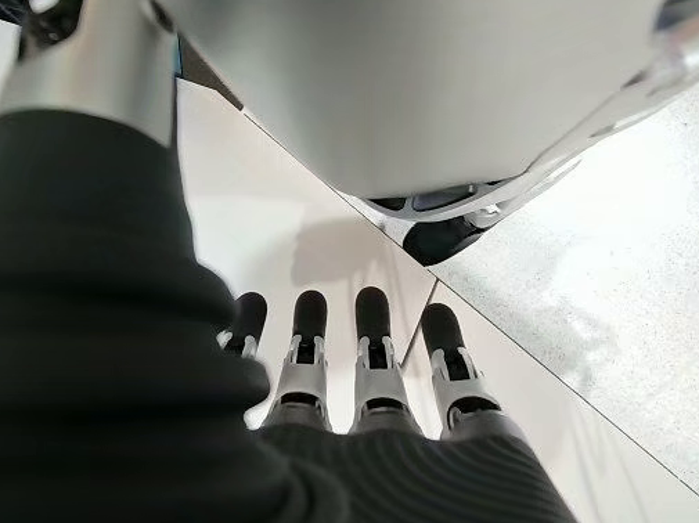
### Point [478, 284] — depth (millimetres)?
~622 millimetres

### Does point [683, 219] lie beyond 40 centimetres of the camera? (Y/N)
Y

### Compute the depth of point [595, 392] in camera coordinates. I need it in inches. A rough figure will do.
~24 inches

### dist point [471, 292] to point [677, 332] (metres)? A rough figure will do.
~0.23 metres

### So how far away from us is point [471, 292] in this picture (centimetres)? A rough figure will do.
~63 centimetres

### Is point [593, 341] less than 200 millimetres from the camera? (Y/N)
N

